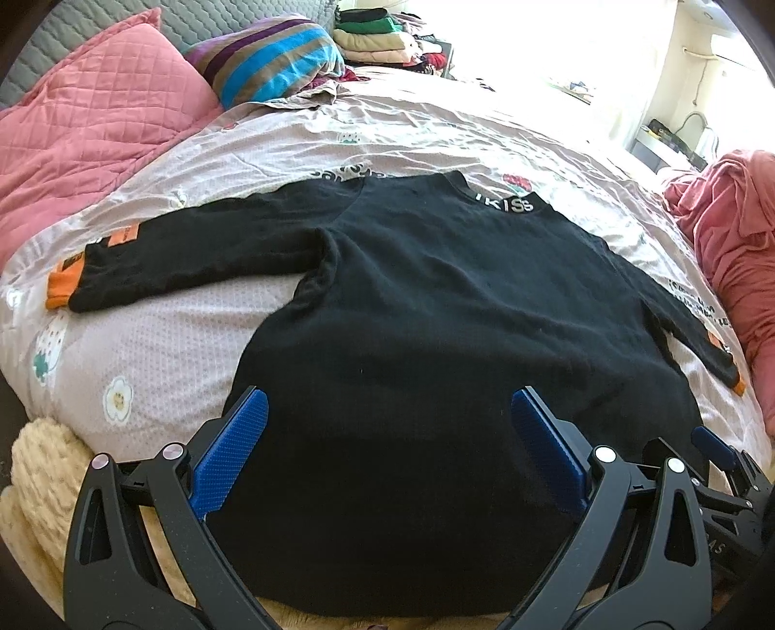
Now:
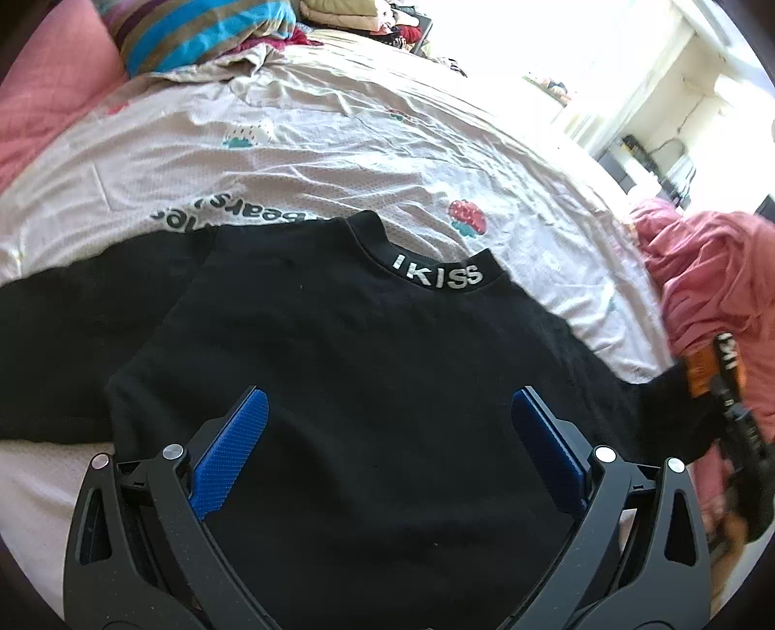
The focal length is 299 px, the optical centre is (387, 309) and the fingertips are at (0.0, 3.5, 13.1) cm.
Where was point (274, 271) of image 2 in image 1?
[407, 195]
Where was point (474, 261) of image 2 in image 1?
[526, 198]
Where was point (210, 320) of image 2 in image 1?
[375, 212]
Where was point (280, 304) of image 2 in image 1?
[415, 208]
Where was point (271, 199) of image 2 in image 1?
[387, 170]
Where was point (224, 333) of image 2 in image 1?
[385, 218]
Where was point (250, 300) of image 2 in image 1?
[397, 205]
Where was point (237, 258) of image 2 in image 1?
[382, 188]
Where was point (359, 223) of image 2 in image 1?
[451, 175]
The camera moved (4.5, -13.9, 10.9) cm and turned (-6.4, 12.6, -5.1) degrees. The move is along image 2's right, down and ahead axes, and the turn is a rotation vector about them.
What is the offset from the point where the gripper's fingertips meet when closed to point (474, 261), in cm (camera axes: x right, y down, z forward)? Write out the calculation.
Match in image 1: (526, 198)
Lens distortion: too large to triangulate
Estimated depth ≈ 28.0 cm
Right of the camera ≈ 8.6 cm
Down from the camera ≈ -4.6 cm
From the fingertips = (right, down, depth) − fingertips = (8.6, -4.6, 28.0) − (0.0, 3.5, 13.1) = (8.6, -8.1, 14.9) cm
Would closing now pinch that exact spot? no
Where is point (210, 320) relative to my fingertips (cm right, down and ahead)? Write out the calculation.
Match in image 1: (375, 212)
Lens distortion: large, but it mostly cancels out here
Corrected for the turn = (375, 212) rotated by (6.4, -12.6, 5.1) degrees = (316, 166)
Shift in y = 166 − 320 = -154 px
Pixels from centre = 166 − 309 = -143 px
Depth = (focal length × move down − pixels from centre × move ahead) ÷ shift = (299 × (-13.9) − (-143) × 10.9) ÷ (-154) = (-4156.1 − (-1558.7)) ÷ (-154) = -2597.4 ÷ (-154) = 16.9 cm
Right of the camera ≈ -11.4 cm
Down from the camera ≈ 0.7 cm
From the fingertips = (right, down, depth) − fingertips = (-11.4, 0.7, 16.9) − (0.0, 3.5, 13.1) = (-11.4, -2.8, 3.8) cm
Would closing now pinch that exact spot? no
